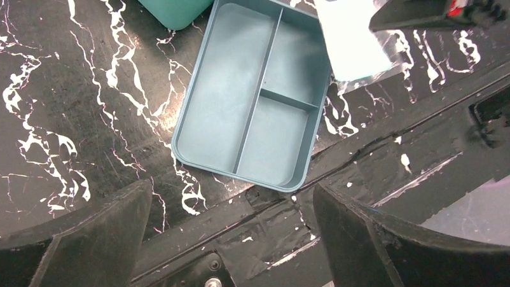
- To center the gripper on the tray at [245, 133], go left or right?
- right
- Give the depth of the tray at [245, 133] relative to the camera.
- 32.8 cm
